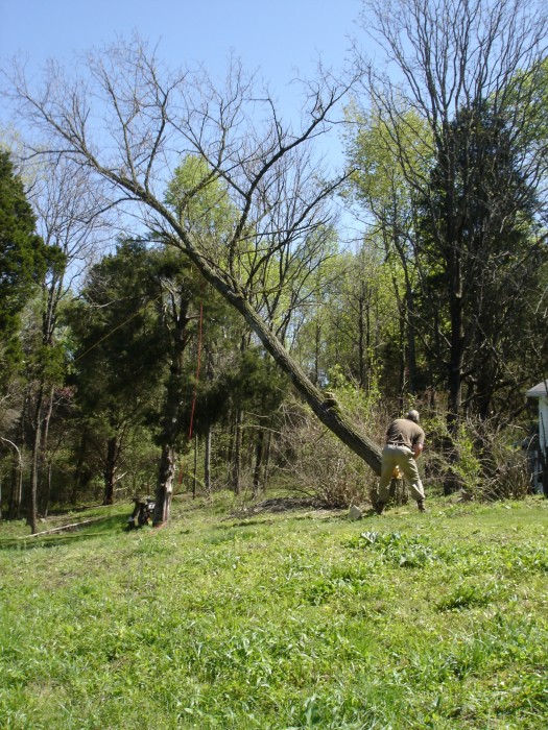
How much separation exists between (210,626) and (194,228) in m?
12.9

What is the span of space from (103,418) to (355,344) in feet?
44.4

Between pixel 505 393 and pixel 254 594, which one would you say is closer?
pixel 254 594

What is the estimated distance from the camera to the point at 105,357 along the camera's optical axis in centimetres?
1964

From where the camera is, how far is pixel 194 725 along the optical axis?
15.0 feet

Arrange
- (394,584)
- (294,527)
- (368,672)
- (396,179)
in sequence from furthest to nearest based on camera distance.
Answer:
(396,179) > (294,527) > (394,584) > (368,672)

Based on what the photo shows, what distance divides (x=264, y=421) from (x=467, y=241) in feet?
26.1

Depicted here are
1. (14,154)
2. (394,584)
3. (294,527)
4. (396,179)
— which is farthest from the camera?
(396,179)

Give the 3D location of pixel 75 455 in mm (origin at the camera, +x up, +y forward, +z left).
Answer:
(-4586, 35938, 10073)

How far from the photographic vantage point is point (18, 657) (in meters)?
6.04

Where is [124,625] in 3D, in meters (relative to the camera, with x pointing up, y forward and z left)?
(-2.36, 6.41, 1.35)

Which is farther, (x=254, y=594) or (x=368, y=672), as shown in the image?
(x=254, y=594)

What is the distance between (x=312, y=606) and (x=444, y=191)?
14.7 meters

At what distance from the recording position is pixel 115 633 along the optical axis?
6.18 metres

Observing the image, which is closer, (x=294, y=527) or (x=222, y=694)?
(x=222, y=694)

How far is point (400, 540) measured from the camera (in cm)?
823

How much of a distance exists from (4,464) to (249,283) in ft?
80.2

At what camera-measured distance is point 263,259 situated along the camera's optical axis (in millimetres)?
15961

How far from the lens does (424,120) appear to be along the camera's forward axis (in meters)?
23.4

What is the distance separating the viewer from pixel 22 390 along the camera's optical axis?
29.5 metres

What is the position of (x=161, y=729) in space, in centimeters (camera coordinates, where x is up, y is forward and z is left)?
(-236, 458, 73)

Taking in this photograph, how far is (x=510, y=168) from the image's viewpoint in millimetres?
17969

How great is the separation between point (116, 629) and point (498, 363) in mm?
18607
